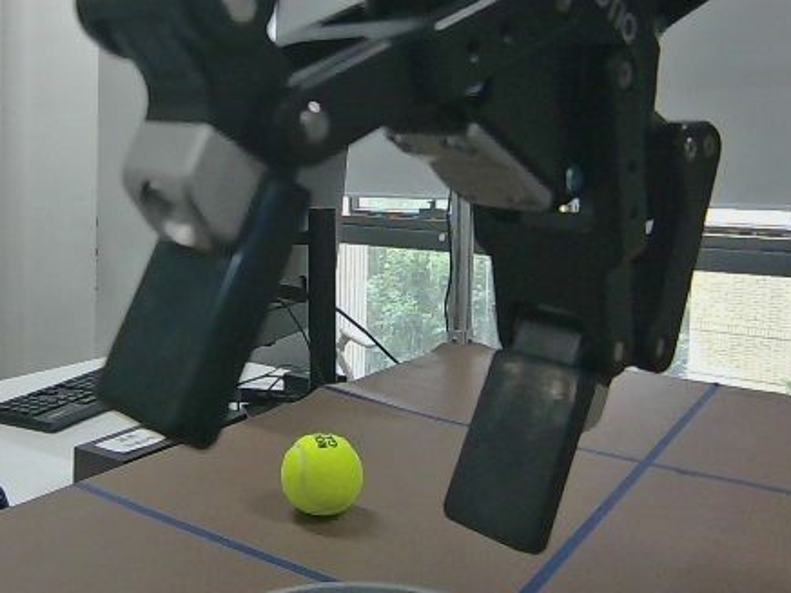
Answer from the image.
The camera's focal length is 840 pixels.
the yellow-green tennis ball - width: 6.6 centimetres
